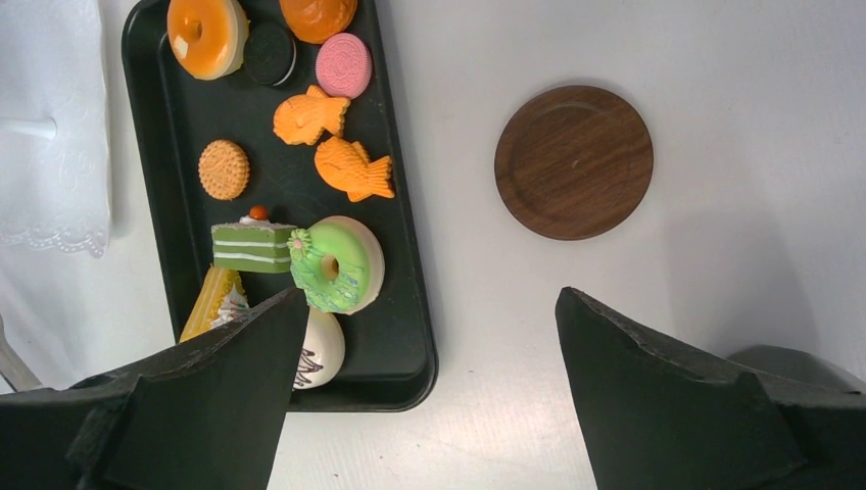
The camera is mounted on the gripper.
> Which way along the image's horizontal axis does the tray at (190, 111) need to go to meet the pink cookie? Reply with left or right.
Right.
> Which side of the image would the tray at (190, 111) move toward on its way to the green doughnut, the left or the right?
Right.
> Should the gripper move to the right or to the left in order to pull away from the green cake slice?
Right.
> For moving the green cake slice to the tray at (190, 111), state the direction in the image: up or down.
Up.
